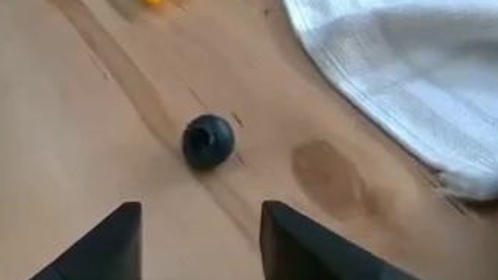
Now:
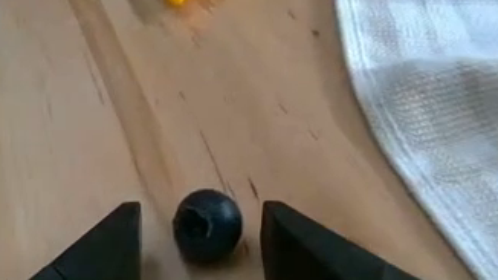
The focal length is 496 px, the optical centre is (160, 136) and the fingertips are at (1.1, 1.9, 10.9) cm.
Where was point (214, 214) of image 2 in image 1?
[213, 128]
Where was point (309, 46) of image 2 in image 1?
[263, 22]
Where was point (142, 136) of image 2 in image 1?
[145, 99]
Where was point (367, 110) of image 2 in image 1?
[314, 56]
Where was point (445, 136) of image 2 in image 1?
[372, 64]
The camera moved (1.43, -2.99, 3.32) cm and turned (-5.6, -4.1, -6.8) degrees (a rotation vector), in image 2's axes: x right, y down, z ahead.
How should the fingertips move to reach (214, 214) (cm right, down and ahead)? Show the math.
Match in image 1: (213, 128)
Lens distortion: small
Without the rotation = (213, 128) rotated by (5.6, 4.1, 6.8) degrees = (253, 88)
Parallax in y = 88 - 214 = -126 px
Pixels from centre = 88 - 136 = -48 px
Depth = (focal length × move down - pixels from centre × move ahead) / parallax = (496 × (-2.99) - (-48) × 3.32) / (-126) = (-1483.04 - (-159.36)) / (-126) = -1323.68 / (-126) = 10.5 cm
Right of the camera = (x - centre x) × depth / focal length = (214 - 160) × 10.5 / 496 = 1.1 cm
Down from the camera = (y - centre y) × depth / focal length = (214 - 136) × 10.5 / 496 = 1.7 cm
Offset = (right, down, depth) - fingertips = (1.1, 1.7, 10.5) - (1.1, 1.9, 10.9) = (0.0, -0.2, -0.4) cm
If I closed now, would that point be between the fingertips? yes
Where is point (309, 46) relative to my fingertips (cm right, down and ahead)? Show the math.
Match in image 1: (263, 22)
Lens distortion: small
Without the rotation = (263, 22) rotated by (5.6, 4.1, 6.8) degrees = (320, -17)
Parallax in y = -17 - 46 = -63 px
Pixels from centre = -17 - 136 = -153 px
Depth = (focal length × move down - pixels from centre × move ahead) / parallax = (496 × (-2.99) - (-153) × 3.32) / (-63) = (-1483.04 - (-507.96)) / (-63) = -975.08 / (-63) = 15.5 cm
Right of the camera = (x - centre x) × depth / focal length = (309 - 160) × 15.5 / 496 = 4.7 cm
Down from the camera = (y - centre y) × depth / focal length = (46 - 136) × 15.5 / 496 = -2.8 cm
Offset = (right, down, depth) - fingertips = (4.7, -2.8, 15.5) - (1.1, 1.9, 10.9) = (3.6, -4.7, 4.6) cm
If I closed now, would that point be between the fingertips? no
